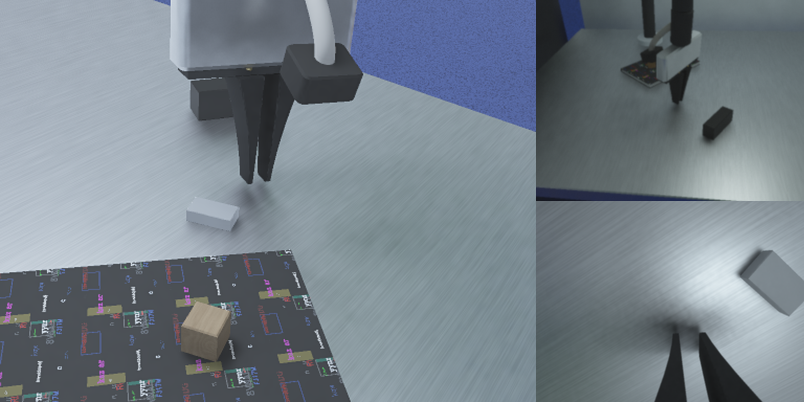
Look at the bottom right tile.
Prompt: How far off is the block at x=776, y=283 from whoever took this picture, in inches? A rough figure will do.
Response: Around 4 in.

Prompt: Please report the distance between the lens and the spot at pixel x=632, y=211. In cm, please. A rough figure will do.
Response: It's about 10 cm away.

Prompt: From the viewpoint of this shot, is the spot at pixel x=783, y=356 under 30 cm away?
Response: Yep

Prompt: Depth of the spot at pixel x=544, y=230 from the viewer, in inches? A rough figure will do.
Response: It's 4 in away.

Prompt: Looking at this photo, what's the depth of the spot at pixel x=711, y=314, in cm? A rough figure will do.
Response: It's about 11 cm away.

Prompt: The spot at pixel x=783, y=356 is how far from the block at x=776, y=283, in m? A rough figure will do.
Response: Around 0.06 m.

